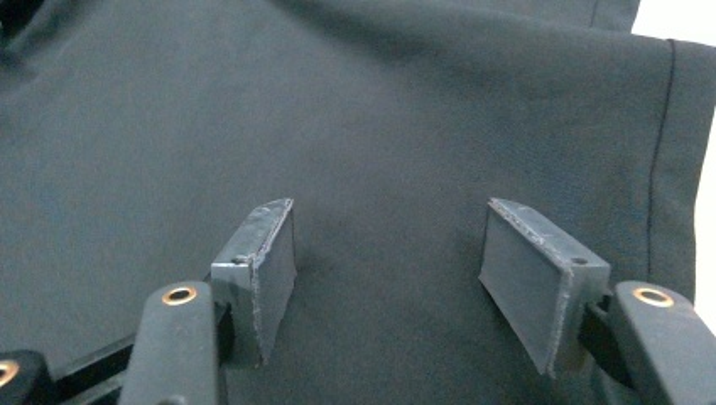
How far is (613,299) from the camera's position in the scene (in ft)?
0.214

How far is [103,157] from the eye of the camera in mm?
174

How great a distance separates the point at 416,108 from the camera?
17.0 centimetres

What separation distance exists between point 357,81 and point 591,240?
0.398ft

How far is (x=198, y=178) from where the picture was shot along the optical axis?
166mm

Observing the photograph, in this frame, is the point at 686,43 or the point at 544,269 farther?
the point at 686,43

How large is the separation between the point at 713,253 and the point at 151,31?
0.277m

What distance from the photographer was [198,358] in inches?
2.07

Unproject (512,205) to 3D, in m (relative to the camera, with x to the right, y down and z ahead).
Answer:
(0.043, 0.000, 0.101)

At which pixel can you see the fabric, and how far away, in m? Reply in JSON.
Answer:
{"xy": [338, 110], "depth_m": 0.173}

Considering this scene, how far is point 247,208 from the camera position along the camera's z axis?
160mm

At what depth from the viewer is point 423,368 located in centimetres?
12.5

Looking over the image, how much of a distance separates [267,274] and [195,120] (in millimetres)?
129

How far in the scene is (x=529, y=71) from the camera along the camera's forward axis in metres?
0.167

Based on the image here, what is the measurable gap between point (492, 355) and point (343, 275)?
54 millimetres

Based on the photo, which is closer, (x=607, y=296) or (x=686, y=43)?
(x=607, y=296)

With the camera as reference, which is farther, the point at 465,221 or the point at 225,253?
the point at 465,221

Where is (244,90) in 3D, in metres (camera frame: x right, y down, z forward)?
(-0.056, -0.057, 0.183)
